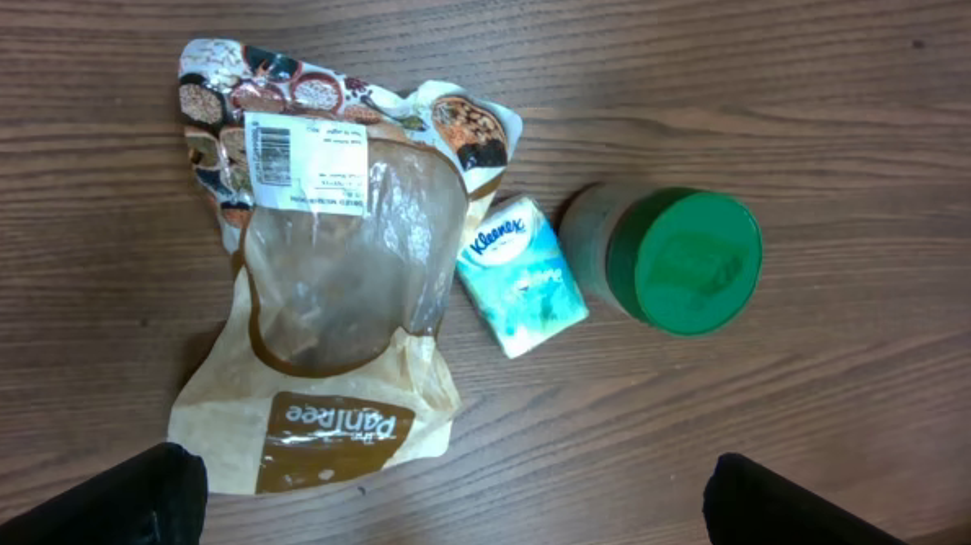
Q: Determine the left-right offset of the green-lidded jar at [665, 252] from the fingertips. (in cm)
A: right 9.3 cm
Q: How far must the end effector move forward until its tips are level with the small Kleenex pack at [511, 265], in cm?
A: 18.1 cm
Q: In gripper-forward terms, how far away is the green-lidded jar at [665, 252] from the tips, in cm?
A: 14.3 cm
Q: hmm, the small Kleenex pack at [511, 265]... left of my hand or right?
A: right
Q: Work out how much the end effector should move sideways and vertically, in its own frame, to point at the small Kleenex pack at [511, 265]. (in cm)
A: right 3.1 cm; down 3.8 cm
